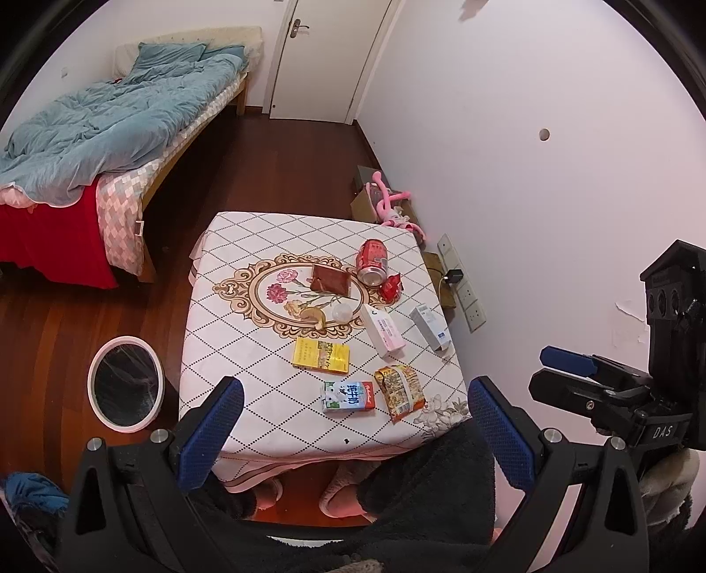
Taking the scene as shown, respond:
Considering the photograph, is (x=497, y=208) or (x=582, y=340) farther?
(x=497, y=208)

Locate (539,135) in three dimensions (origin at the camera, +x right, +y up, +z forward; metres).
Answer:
(0.634, 0.565, 0.642)

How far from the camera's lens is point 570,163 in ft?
1.830

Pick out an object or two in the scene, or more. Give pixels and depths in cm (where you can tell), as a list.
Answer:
- brown packet [331,279]
- trash bin [124,389]
- tipped red can [372,261]: 47.5 cm
- banana peel [312,316]
- table [247,273]

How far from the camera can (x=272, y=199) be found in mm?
1233

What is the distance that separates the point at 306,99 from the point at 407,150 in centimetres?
128.2

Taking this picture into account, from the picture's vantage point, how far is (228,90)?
40.62 inches

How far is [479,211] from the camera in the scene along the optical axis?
0.974 m

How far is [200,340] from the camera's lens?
325 mm

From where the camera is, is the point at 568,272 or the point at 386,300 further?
the point at 568,272

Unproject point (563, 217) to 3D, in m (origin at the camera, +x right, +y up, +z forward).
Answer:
(0.632, 0.251, 0.616)

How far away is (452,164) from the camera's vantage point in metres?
1.124

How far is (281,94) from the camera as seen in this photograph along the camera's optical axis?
1843mm

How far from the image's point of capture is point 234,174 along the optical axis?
128.1 cm

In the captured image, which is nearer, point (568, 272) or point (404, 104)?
point (568, 272)

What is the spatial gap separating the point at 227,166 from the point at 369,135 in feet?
4.304

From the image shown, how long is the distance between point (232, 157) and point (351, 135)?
1.119 meters

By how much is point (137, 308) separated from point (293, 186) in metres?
0.992
